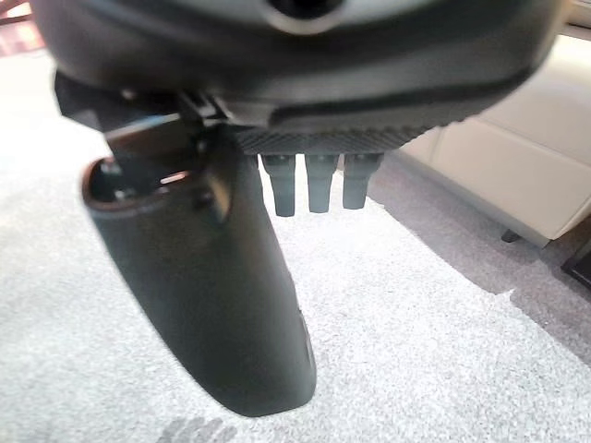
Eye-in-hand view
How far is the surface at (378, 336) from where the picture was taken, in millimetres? 464 millimetres
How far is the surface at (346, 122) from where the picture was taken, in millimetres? 57 millimetres
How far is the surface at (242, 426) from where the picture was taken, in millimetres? 383 millimetres
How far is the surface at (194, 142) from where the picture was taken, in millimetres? 58 millimetres
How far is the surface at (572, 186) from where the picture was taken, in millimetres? 421 millimetres
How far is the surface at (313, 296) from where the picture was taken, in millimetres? 523 millimetres
